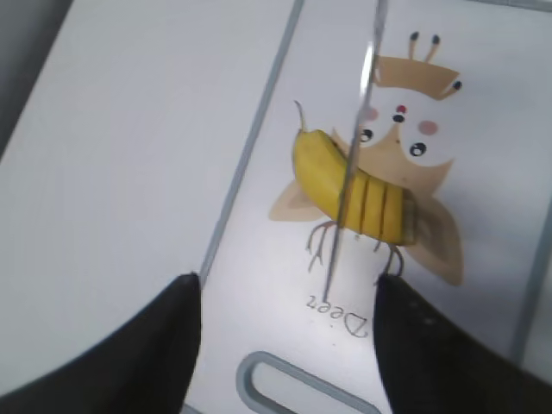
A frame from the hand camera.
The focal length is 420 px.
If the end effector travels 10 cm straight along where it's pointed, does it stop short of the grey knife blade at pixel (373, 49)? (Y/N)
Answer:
Y
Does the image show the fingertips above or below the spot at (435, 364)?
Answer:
above
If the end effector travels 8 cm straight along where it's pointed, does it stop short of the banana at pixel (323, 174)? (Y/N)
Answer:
Y
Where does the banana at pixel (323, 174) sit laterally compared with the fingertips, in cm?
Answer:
right: 2.5
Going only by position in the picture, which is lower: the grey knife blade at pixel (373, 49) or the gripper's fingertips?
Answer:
the gripper's fingertips
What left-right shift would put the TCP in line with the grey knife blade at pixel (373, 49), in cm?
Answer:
right: 6.4
